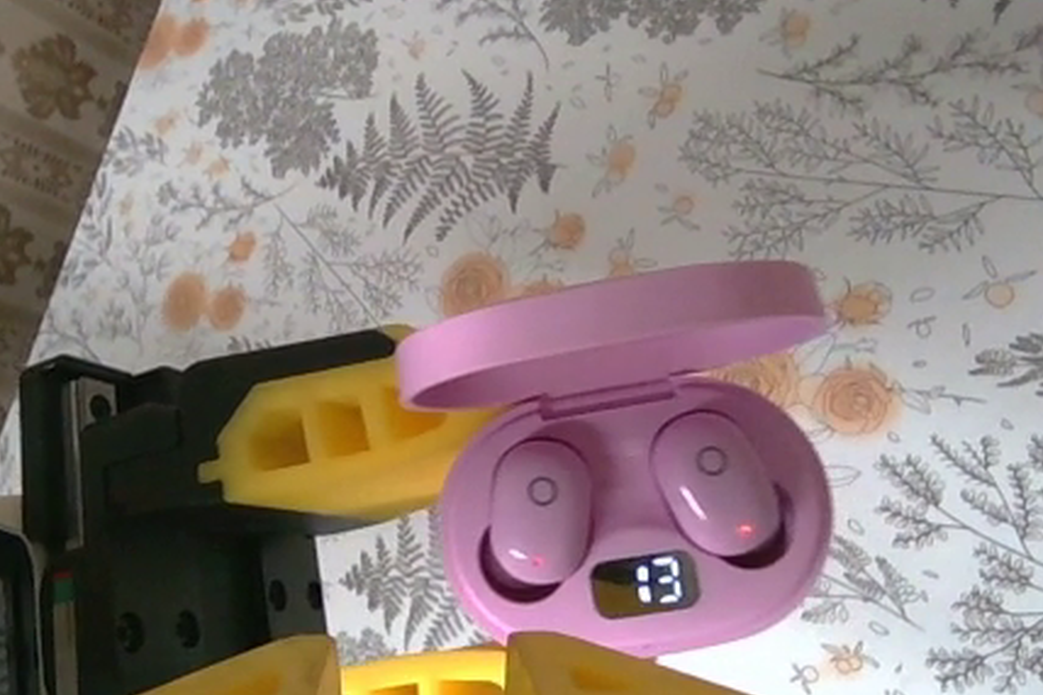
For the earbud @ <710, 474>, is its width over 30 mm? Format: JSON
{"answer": false}
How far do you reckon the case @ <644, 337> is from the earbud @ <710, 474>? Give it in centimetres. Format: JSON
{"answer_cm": 3.3}
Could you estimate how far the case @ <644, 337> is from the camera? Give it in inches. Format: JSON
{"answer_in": 4.6}
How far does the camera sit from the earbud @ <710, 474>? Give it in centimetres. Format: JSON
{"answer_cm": 13.7}
